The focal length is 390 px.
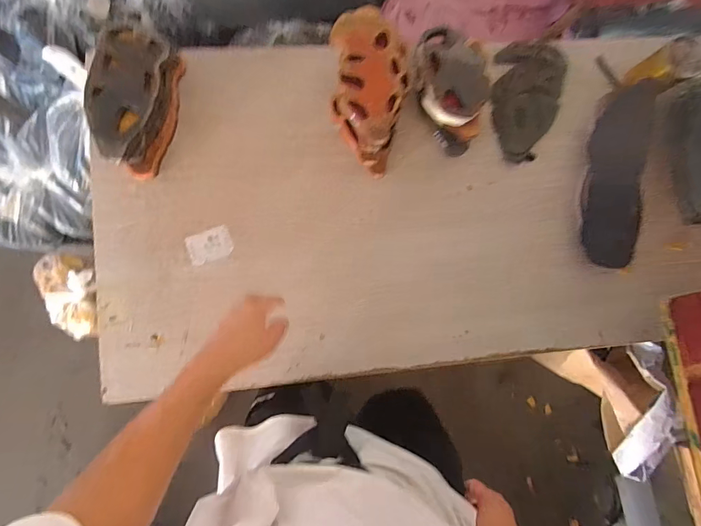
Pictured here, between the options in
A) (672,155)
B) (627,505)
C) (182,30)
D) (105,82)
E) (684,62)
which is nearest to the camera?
(105,82)

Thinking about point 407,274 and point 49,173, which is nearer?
point 407,274

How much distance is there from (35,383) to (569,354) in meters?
1.86

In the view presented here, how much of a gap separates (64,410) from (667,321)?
165.5 cm

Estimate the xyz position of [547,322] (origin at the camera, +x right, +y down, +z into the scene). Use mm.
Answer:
(346, 105, 681)

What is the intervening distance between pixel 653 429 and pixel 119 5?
6.224 feet

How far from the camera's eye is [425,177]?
0.71m

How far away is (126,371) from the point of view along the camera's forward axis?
2.047ft

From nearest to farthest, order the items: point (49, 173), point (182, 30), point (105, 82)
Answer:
point (105, 82)
point (49, 173)
point (182, 30)

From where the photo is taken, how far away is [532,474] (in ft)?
4.75

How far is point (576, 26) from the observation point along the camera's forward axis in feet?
4.32

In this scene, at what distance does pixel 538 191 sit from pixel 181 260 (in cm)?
64.3

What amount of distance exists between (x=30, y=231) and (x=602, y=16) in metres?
1.82

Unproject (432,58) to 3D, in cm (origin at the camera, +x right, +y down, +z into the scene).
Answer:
(13.4, -33.5, 63.5)

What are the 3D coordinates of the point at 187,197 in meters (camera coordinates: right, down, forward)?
(-0.275, -0.110, 0.655)

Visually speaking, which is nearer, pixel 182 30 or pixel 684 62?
pixel 684 62

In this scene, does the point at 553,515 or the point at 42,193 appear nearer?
the point at 42,193

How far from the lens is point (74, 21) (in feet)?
3.62

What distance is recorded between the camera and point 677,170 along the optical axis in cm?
74.7

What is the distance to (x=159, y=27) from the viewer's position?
1208 mm

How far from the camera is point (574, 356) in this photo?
124.2 cm

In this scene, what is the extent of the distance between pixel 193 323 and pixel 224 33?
1026 millimetres

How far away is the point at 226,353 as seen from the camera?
0.45 m
